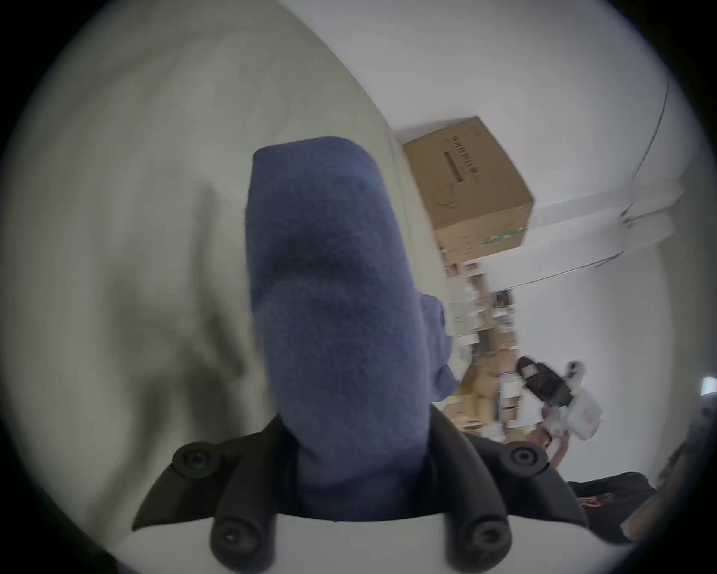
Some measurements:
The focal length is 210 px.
The distance between the lens and the spot at pixel (x=452, y=183) is 84.7 cm.
The camera sees the spot at pixel (x=534, y=386) at a depth of 23.6 cm.
From the viewpoint, the spot at pixel (x=527, y=342) is farther than the spot at pixel (x=427, y=235) by approximately 166.6 cm.
Taking depth into account, the spot at pixel (x=374, y=138) and the spot at pixel (x=534, y=386) are 62.8 cm apart.
Measured from the camera, the spot at pixel (x=374, y=138) is 45.4 cm away.
